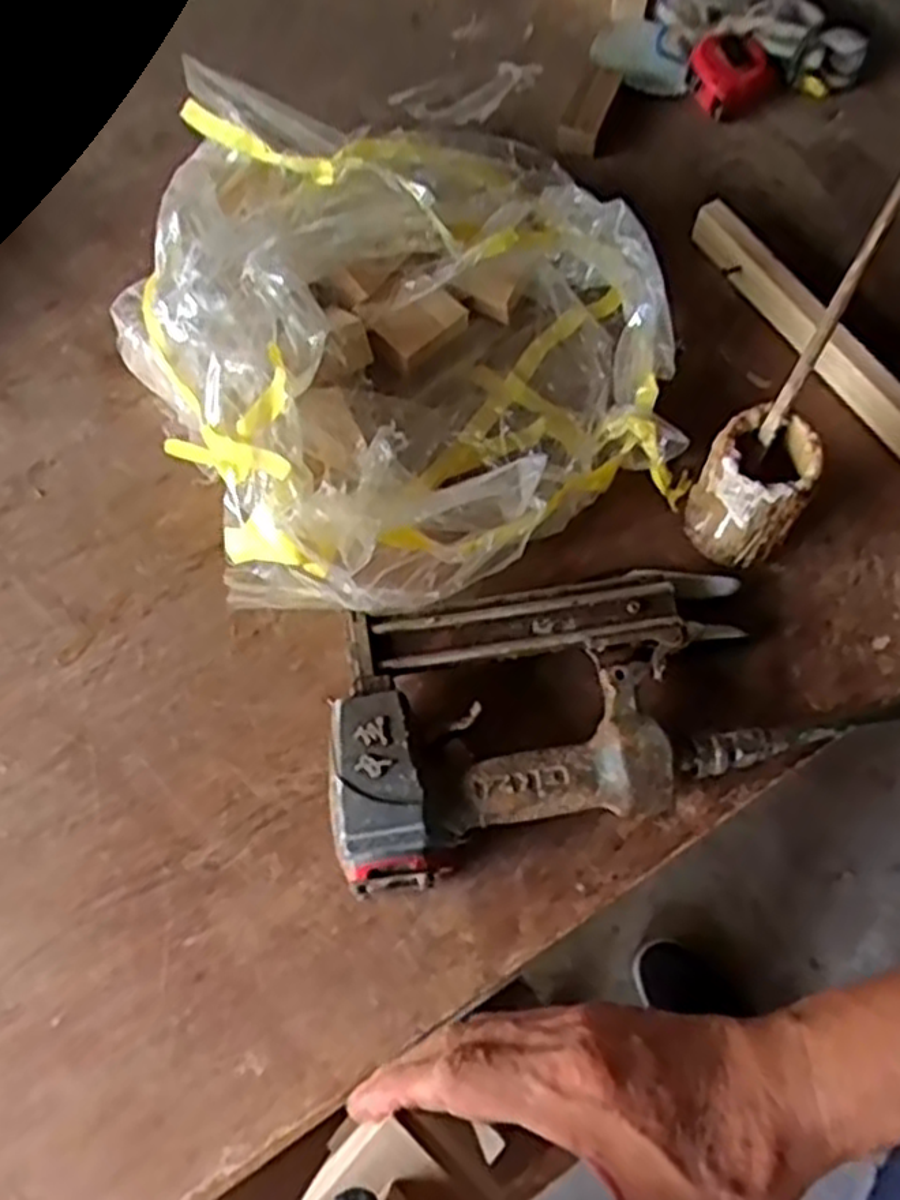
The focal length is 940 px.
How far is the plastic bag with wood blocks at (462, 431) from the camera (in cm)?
63.2
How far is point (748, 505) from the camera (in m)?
0.553
